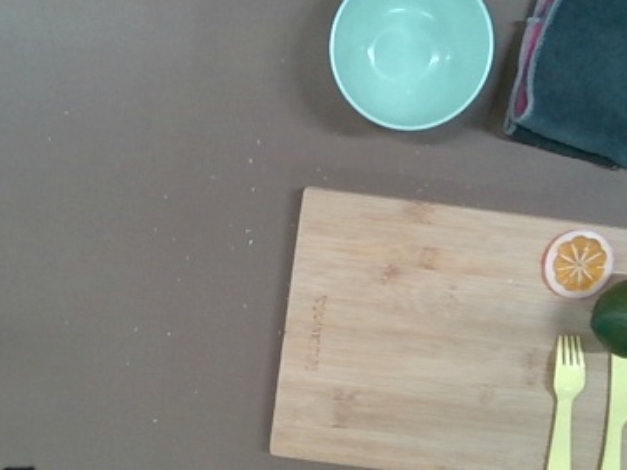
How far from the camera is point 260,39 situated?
0.547m

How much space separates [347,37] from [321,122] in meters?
0.074

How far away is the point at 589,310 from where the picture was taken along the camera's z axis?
1.877ft

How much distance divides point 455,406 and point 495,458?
62 millimetres

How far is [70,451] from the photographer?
1.973ft

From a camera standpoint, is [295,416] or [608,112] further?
[295,416]

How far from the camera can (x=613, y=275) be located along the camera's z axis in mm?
566

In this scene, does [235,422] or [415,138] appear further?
[235,422]

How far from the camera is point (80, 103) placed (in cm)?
55.2

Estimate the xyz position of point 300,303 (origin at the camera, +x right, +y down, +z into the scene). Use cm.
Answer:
(-1.2, 5.8, 56.8)

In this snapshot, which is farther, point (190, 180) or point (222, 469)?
point (222, 469)

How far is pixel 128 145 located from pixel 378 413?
31.4 cm

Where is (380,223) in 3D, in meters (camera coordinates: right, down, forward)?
(0.055, -0.009, 0.558)

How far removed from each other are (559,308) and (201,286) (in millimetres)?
304

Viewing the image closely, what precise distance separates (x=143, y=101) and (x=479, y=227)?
0.296 m

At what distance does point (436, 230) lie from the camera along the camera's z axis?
560mm

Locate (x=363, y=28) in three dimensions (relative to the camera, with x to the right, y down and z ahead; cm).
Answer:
(3.8, -15.9, 52.4)

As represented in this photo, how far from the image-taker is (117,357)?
588 millimetres

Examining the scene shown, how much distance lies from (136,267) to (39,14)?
222 mm

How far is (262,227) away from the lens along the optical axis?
0.572 m

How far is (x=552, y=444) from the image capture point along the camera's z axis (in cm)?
58.9
